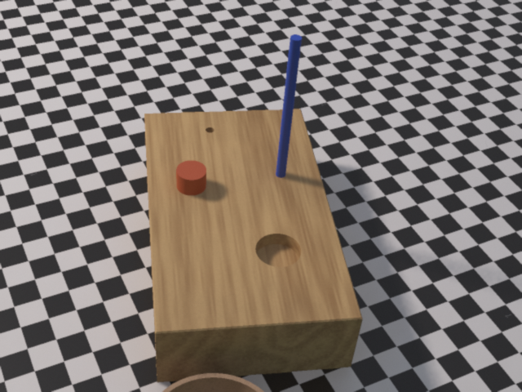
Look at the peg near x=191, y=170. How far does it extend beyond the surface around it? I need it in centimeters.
0.9
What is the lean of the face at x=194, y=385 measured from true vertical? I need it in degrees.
5
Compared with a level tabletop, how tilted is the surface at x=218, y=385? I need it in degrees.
82
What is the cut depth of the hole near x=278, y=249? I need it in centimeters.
0.6
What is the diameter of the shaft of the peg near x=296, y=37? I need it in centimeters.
0.4
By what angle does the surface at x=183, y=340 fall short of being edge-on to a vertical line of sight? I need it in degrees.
0
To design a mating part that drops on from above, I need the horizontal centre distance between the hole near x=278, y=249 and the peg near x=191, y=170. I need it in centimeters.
5.2
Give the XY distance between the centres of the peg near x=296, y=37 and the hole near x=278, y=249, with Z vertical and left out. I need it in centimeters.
4.6
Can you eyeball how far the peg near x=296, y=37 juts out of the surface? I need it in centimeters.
7.0
